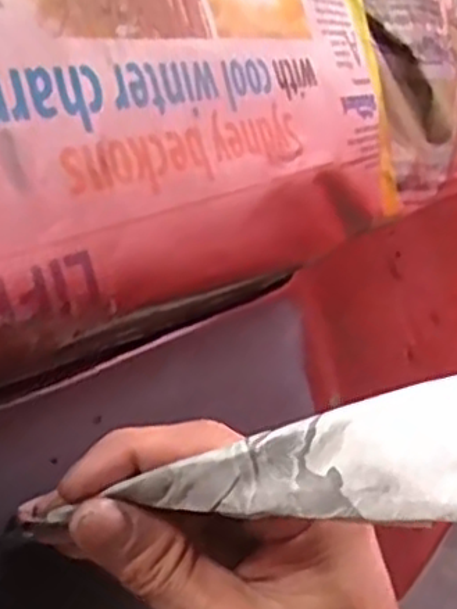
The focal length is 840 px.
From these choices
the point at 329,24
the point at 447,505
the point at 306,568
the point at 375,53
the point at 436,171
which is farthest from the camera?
the point at 436,171

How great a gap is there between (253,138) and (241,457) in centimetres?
16.6

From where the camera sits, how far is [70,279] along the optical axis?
254 mm

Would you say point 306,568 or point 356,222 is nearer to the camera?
point 306,568

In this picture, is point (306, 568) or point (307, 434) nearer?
point (307, 434)

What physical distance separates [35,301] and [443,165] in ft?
1.218

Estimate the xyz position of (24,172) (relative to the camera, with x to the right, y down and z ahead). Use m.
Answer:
(-0.056, -0.036, 0.246)

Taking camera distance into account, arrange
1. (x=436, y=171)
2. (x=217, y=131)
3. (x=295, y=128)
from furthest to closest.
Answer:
(x=436, y=171)
(x=295, y=128)
(x=217, y=131)

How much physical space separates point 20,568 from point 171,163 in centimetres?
14.4

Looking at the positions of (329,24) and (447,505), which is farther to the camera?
(329,24)

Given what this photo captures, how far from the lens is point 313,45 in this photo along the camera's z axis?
40.7 cm

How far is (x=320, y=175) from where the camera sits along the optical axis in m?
0.383

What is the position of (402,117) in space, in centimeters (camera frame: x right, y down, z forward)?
(10.3, -11.0, 50.1)

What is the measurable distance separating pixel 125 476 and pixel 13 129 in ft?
0.331

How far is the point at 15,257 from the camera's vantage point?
23.9cm

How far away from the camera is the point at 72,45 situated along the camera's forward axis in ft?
0.876

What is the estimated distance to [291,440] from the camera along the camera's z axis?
0.695 feet

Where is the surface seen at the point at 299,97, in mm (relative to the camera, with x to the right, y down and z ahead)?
(32, -91, 382)

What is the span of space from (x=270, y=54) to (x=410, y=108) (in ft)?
0.563

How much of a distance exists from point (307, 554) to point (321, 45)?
10.54 inches

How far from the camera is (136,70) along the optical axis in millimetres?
291

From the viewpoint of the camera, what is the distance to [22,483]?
0.867ft

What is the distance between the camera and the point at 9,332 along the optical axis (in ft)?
0.776
